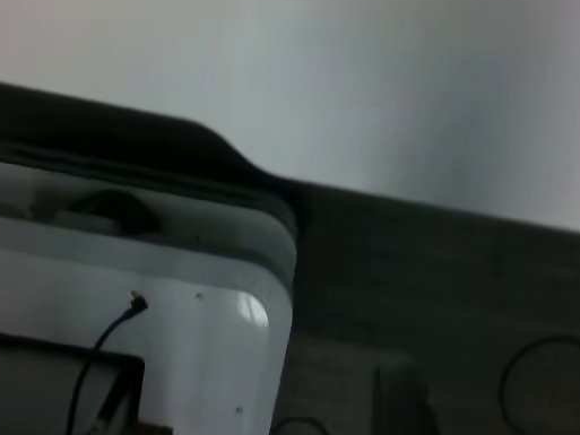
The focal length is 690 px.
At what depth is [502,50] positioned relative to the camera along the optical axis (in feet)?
1.314

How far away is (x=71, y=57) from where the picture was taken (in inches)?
16.08

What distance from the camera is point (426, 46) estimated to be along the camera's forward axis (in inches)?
15.79

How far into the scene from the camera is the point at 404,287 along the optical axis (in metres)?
1.363

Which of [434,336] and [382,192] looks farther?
[434,336]

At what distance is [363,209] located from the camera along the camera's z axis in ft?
4.277

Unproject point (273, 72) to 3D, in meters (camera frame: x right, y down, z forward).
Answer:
(-0.010, -0.086, 0.408)

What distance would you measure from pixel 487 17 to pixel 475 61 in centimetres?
2.5

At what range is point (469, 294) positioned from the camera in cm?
136.4

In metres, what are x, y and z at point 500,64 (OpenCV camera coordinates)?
(0.120, -0.088, 0.403)

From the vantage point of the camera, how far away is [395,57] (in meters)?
0.403

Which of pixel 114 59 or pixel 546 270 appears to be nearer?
pixel 114 59

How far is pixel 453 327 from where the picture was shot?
1390 millimetres

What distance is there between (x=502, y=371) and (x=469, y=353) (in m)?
0.079

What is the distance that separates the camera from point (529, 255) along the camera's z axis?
52.50 inches

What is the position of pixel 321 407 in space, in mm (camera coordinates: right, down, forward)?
(67, 403, 1459)

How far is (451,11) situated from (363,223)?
3.051 ft

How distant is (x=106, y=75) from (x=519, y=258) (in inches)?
42.78

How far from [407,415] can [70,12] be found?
0.363 m

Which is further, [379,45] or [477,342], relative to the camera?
[477,342]

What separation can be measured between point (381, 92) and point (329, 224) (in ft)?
2.982
